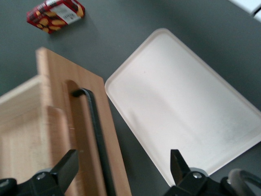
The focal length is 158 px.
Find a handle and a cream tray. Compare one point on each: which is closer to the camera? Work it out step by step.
Handle: pixel (95, 126), depth ≈ 23.5 cm
Cream tray: pixel (183, 102), depth ≈ 41.5 cm
Comparison: 23.5 < 41.5
Closer: handle
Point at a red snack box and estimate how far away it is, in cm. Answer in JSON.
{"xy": [55, 14], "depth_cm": 58.6}
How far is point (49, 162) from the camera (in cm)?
17.9
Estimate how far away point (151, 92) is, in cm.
45.5
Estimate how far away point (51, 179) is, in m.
0.10
